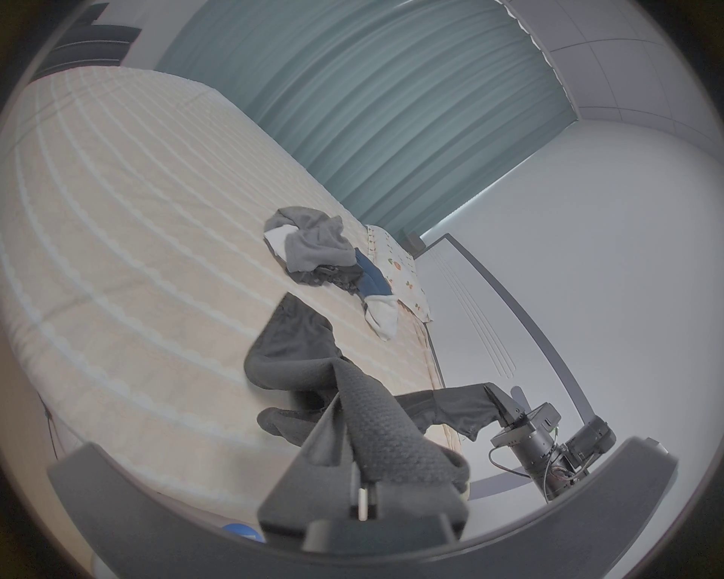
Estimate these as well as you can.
<question>Is the spot at pixel (363, 121) at a shallower depth than the spot at pixel (459, 282)? Write 1 for yes and 0 for no.</question>
<answer>0</answer>
<question>Give the range difference of the spot at pixel (445, 197) relative to the spot at pixel (442, 148). Measure in metres.</question>
<answer>around 0.26 meters</answer>
<question>Can you tell how far the spot at pixel (415, 133) is from the camera in metres?</question>
<answer>around 1.23 meters</answer>
<question>Is the spot at pixel (258, 276) nearer to the point the photo was taken from than the spot at pixel (454, 170)? Write 1 for yes and 0 for no.</question>
<answer>1</answer>
